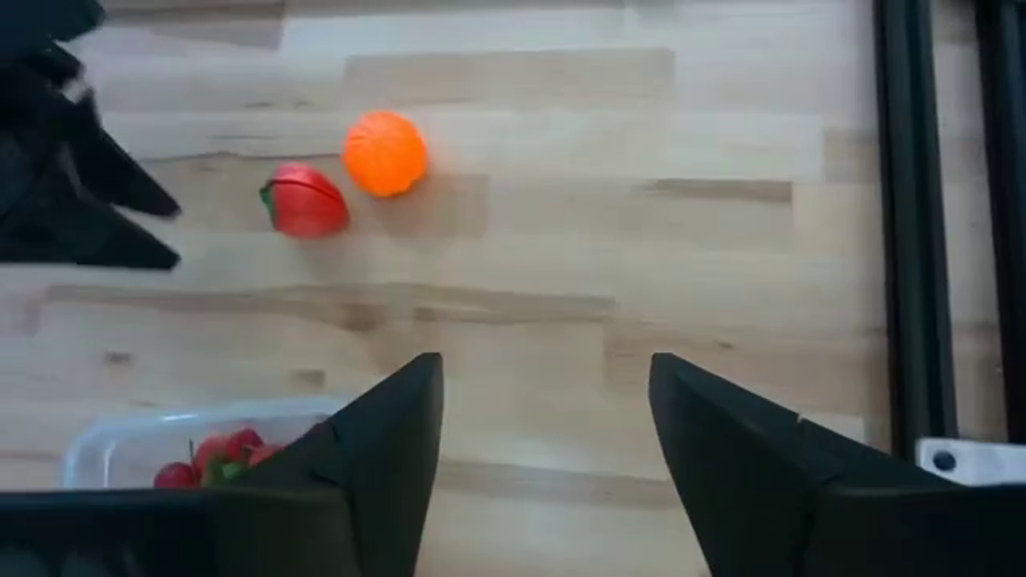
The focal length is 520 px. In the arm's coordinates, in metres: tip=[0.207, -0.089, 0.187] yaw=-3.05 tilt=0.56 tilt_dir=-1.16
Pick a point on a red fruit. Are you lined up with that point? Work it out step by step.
Red fruit: pixel (244, 441)
Spot straight below the gripper: (595, 376)
Offset right in the image: about -0.204 m
Offset up in the image: about -0.039 m
Image right, in the arm's axes = (cos(yaw), sin(yaw)) = (cos(-3.05), sin(-3.05)) = (-0.996, -0.091)
Image up, in the arm's axes = (-sin(yaw), cos(yaw)) = (0.091, -0.996)
Move = offset right * image right + offset up * image up = -0.204 * (-0.996, -0.091) + (-0.039) * (0.091, -0.996) = (0.200, 0.057) m
New position = tip + move = (0.207, -0.089) + (0.200, 0.057) = (0.407, -0.032) m
Length of the move = sqrt(0.200^2 + 0.057^2) = 0.208 m
Lined up (within 0.02 m)? 0.208 >= 0.02, so no
